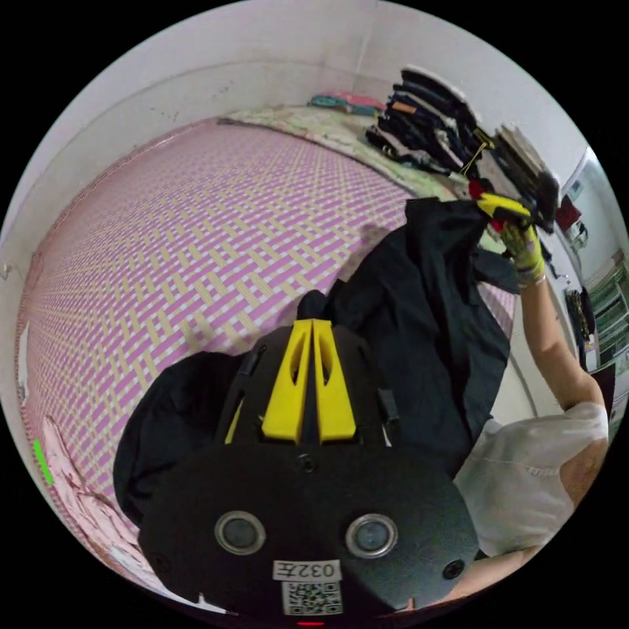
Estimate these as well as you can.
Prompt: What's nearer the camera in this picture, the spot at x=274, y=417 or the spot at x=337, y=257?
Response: The spot at x=274, y=417.

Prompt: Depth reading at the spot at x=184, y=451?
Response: 16.4 centimetres.

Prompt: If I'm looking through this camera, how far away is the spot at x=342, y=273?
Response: 32.3 centimetres.

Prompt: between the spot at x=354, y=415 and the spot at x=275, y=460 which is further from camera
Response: The spot at x=354, y=415.

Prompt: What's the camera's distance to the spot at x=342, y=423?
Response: 6.3 centimetres.

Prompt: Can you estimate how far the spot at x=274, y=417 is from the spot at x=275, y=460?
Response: 1.9 centimetres.

